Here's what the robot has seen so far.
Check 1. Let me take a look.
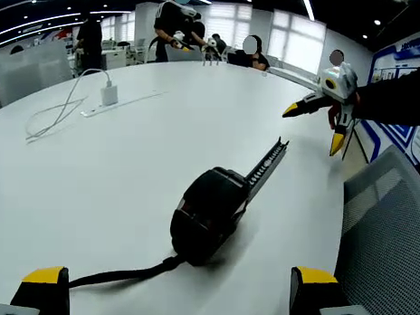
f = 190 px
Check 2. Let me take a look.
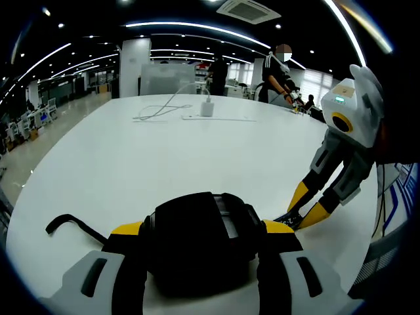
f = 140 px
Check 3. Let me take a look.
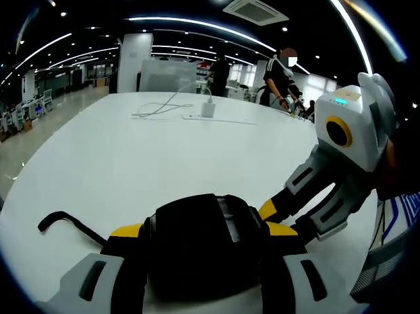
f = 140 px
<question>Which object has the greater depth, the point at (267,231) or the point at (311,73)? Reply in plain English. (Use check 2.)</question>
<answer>The point at (311,73), it's more distant.</answer>
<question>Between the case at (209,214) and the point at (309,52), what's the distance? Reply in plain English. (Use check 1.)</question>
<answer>Best guess: 527.9 centimeters.</answer>
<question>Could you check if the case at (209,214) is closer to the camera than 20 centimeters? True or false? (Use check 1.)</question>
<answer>True</answer>
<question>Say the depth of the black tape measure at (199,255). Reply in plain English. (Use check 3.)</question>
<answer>Close to 6.1 centimeters.</answer>
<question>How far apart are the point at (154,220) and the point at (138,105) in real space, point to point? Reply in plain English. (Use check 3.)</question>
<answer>Approximately 59.7 centimeters.</answer>
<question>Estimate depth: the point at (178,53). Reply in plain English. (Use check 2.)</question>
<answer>Close to 462.2 centimeters.</answer>
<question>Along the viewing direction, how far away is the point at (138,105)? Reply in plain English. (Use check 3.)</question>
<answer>53.4 centimeters, roughly.</answer>
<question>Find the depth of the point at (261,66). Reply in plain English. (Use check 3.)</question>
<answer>I'd say 485.7 centimeters.</answer>
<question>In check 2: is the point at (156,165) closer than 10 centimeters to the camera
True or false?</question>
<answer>False</answer>
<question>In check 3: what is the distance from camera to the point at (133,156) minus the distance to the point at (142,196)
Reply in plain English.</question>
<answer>By about 6.8 centimeters.</answer>
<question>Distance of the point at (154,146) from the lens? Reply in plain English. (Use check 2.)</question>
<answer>28.1 centimeters.</answer>
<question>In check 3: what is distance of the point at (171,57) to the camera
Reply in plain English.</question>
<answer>479.7 centimeters or so.</answer>
